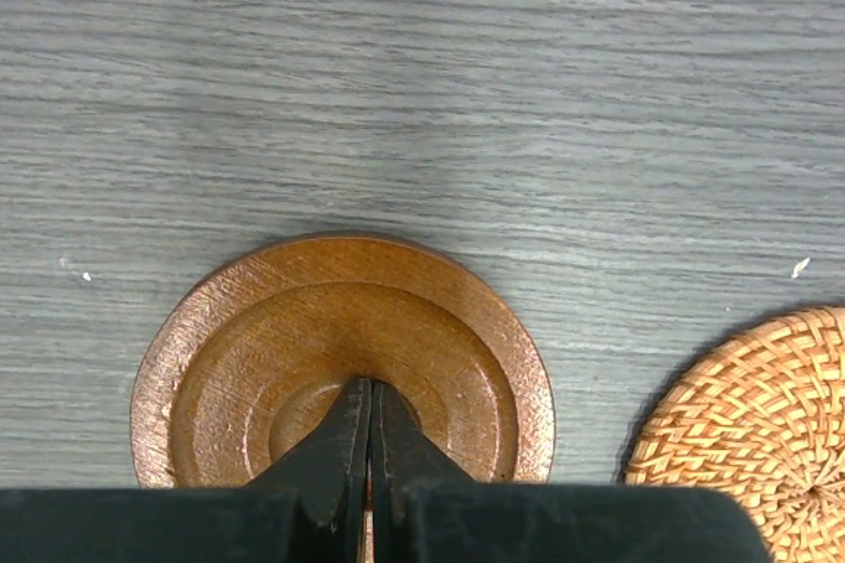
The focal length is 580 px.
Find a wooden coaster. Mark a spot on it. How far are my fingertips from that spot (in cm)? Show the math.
Where the fingertips would meet: pixel (367, 391), depth: about 14.9 cm
Wooden coaster: pixel (247, 367), depth: about 14.3 cm
Forward = object depth - fingertip depth = 14.3 - 14.9 = -0.6 cm
Right of the fingertips: about -3.0 cm
Down from the fingertips: about -0.7 cm
Straight-line distance = sqrt(forward^2 + right^2 + down^2) = sqrt((-0.6)^2 + (-3.0)^2 + (-0.7)^2) = 3.1 cm
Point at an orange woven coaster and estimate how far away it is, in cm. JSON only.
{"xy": [748, 427], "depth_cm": 15.7}
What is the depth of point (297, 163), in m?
0.14
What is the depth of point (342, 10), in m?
0.13
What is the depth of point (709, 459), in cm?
16.0
